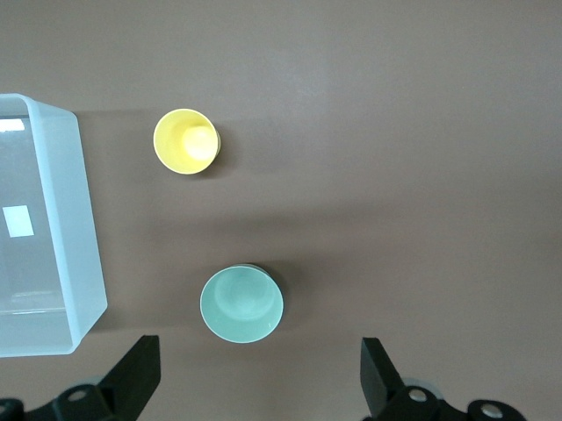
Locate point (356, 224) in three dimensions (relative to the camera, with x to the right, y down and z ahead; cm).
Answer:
(11.1, 1.6, 51.5)

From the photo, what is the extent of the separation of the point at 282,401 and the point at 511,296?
0.42 metres

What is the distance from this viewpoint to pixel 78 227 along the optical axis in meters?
0.46

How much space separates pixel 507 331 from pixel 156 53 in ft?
2.26

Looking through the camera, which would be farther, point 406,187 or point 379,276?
point 379,276

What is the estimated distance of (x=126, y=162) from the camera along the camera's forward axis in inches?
19.34

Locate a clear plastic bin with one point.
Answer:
(40, 228)

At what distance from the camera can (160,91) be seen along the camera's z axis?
1.540 ft

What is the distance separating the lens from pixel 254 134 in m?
0.48

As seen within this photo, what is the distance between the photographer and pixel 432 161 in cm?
49.4

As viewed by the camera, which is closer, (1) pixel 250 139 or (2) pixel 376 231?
(1) pixel 250 139

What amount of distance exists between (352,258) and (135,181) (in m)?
0.34

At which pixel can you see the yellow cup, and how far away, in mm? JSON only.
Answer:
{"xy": [186, 142], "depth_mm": 478}

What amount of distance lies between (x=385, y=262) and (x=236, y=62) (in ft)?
1.20

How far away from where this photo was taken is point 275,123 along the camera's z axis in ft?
1.58

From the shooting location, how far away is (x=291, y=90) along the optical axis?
1.543ft

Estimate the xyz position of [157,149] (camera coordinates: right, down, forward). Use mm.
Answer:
(-155, -80, 418)

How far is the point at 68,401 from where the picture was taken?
3.93 inches
